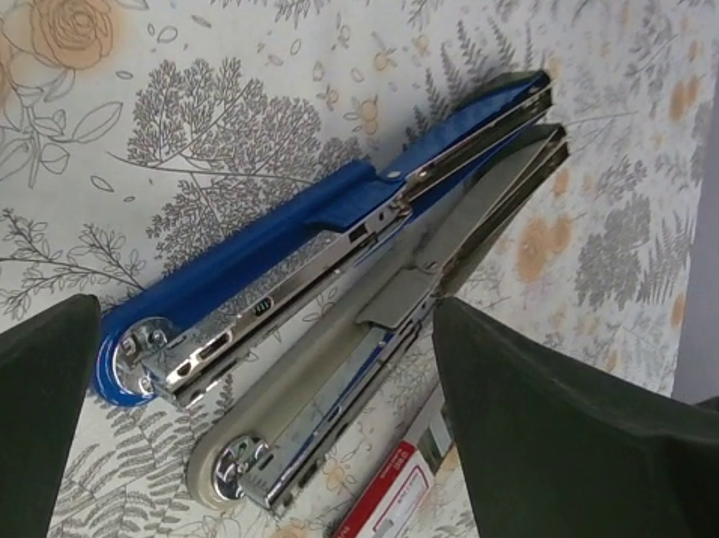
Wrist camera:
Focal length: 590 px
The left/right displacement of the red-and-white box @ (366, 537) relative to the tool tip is 1.9 inches to the right.
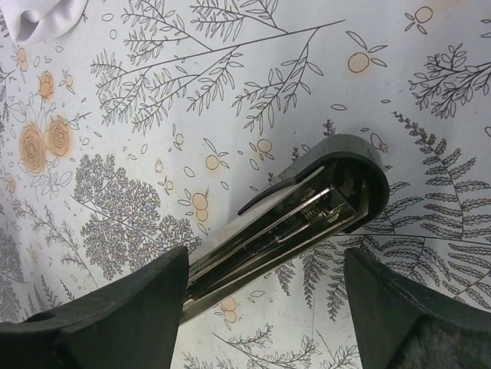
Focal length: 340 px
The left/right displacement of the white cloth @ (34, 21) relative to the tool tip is 5.6 inches to the left.
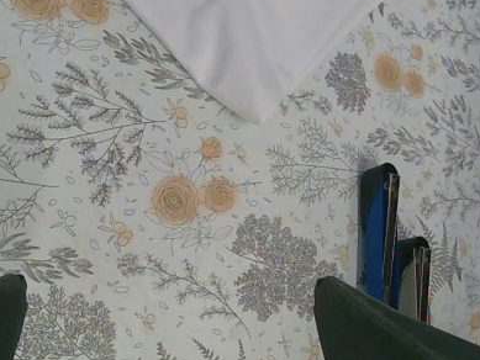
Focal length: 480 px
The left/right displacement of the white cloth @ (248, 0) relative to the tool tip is 2.5 inches to the right.
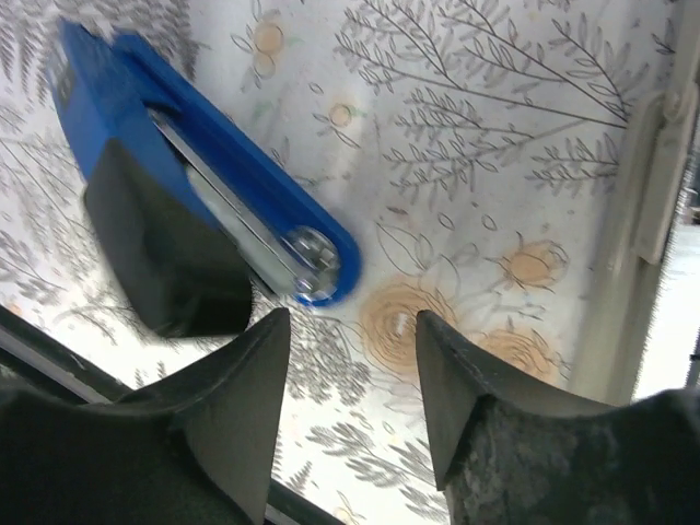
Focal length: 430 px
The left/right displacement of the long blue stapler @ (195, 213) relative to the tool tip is 1.7 inches to the left.
